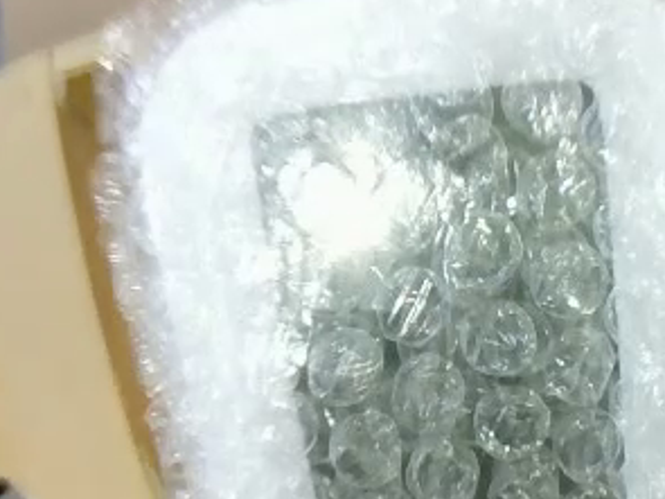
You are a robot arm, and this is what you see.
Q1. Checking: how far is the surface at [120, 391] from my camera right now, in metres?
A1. It's 0.392 metres away.

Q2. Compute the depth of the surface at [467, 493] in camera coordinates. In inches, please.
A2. 3.8 inches from the camera.

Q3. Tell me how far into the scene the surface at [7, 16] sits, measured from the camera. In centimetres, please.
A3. Looks like 46.8 centimetres.

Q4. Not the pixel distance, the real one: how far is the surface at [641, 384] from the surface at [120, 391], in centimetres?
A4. Somewhere around 33.7 centimetres.

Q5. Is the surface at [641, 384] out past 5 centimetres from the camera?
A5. Yes

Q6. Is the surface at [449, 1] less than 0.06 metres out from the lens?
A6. No

